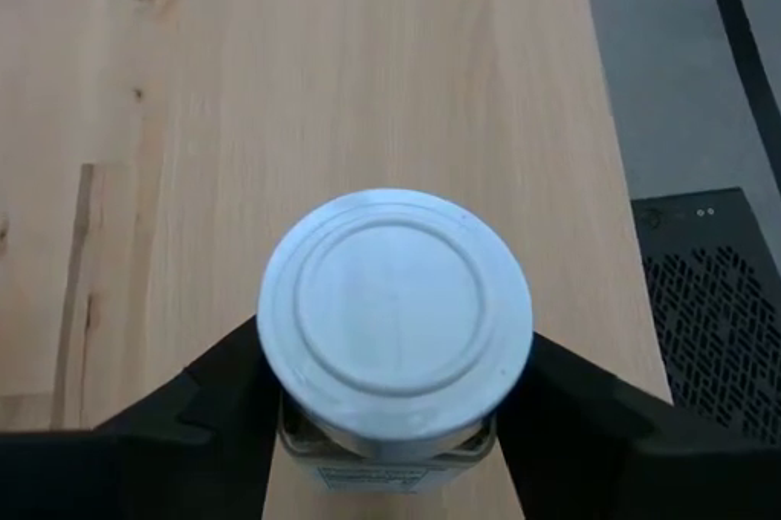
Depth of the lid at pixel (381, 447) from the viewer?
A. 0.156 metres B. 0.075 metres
B.
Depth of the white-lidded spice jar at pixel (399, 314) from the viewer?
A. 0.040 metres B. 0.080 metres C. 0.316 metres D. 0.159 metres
B.
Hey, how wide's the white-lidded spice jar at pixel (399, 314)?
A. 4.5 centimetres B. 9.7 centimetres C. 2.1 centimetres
A.
